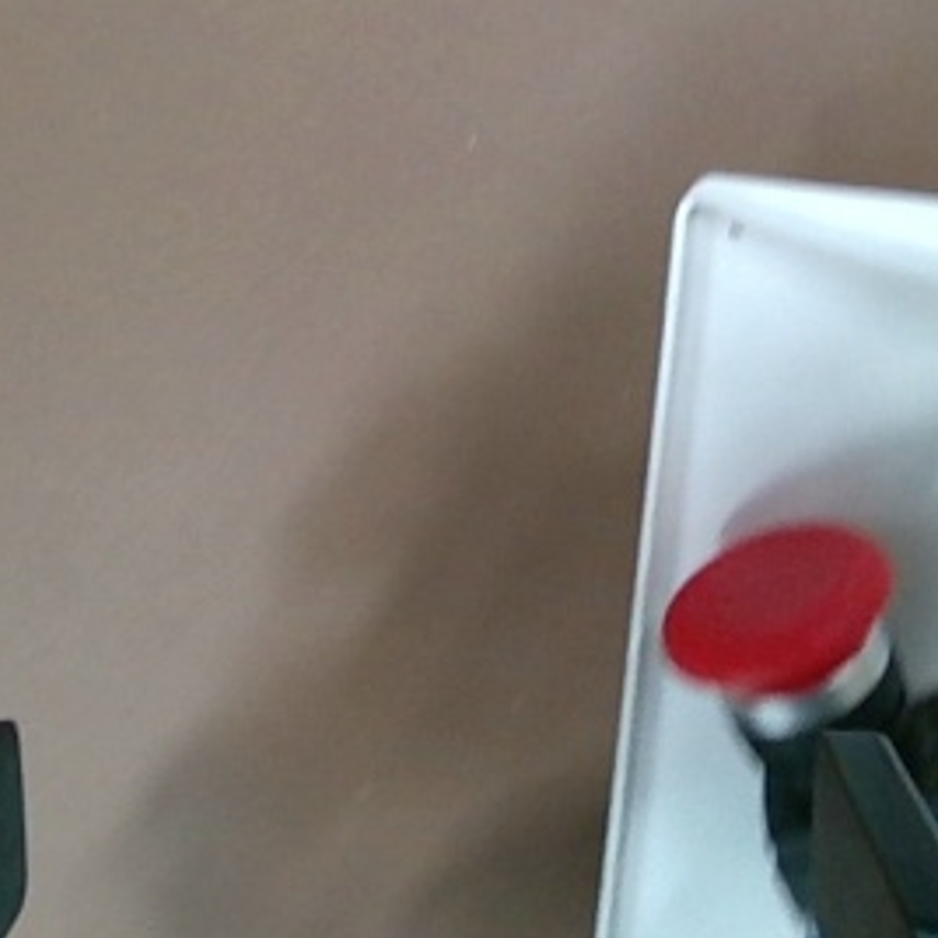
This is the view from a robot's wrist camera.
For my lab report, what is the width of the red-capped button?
I'd say 0.036 m.
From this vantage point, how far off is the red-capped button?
Somewhere near 0.218 m.
